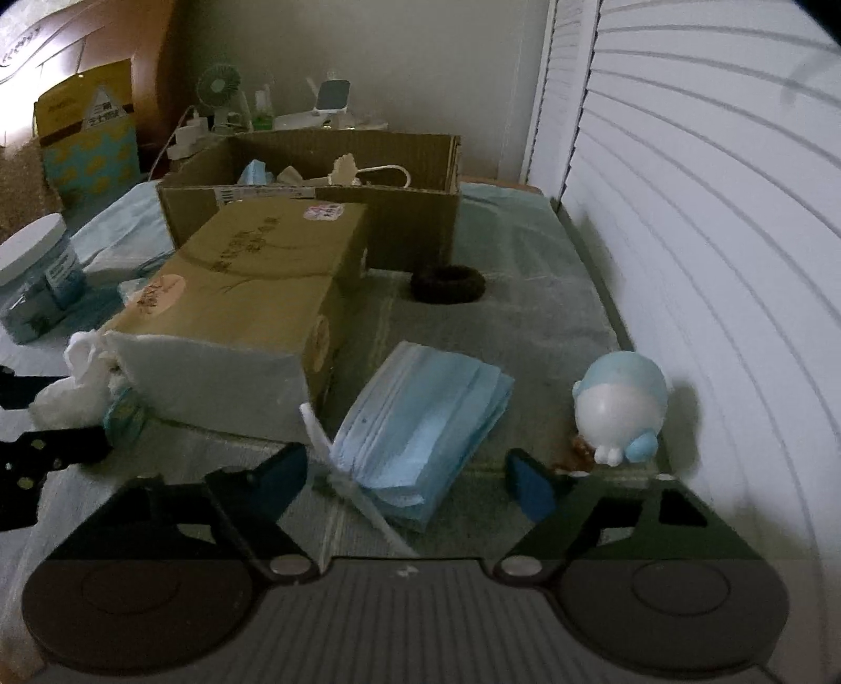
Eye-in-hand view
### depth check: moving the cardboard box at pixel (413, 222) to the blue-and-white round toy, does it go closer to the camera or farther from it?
closer

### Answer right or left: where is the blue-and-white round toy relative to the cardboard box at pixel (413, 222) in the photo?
right

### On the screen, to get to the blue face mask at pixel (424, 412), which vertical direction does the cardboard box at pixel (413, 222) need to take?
down

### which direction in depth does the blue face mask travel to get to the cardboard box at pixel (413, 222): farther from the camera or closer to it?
farther

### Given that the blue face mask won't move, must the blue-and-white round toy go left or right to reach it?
left

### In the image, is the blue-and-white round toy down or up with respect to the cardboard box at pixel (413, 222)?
down

